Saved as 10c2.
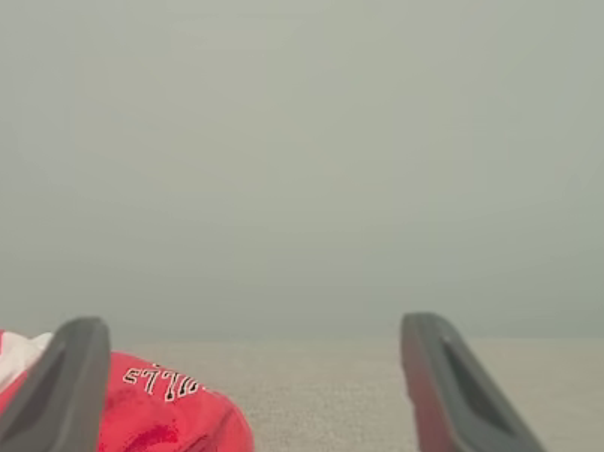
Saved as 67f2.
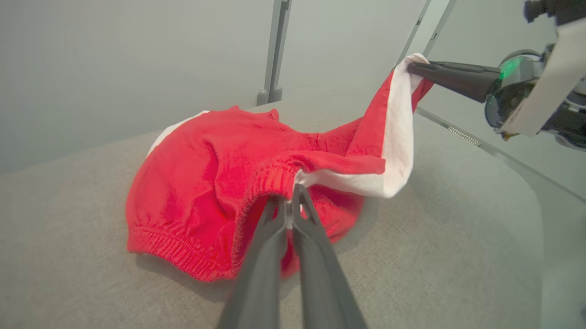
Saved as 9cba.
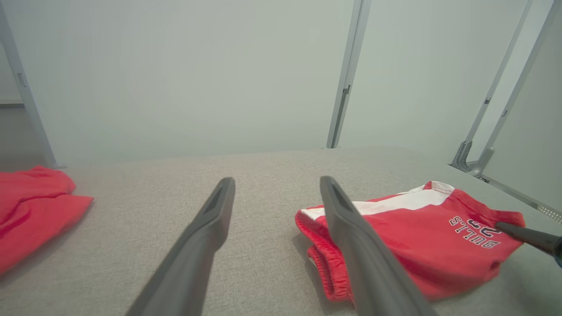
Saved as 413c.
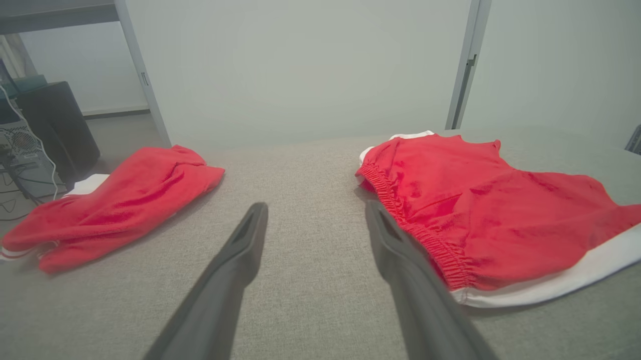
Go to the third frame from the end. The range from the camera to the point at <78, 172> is 22.3 cm.
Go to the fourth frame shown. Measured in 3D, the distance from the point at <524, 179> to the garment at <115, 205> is 49.8 cm.
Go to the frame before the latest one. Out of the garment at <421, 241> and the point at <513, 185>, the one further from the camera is the point at <513, 185>.
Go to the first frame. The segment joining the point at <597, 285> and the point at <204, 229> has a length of 45.6 cm.
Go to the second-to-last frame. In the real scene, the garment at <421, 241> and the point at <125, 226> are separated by 35.7 cm, point to point.
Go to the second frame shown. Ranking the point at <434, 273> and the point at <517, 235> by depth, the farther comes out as the point at <517, 235>.
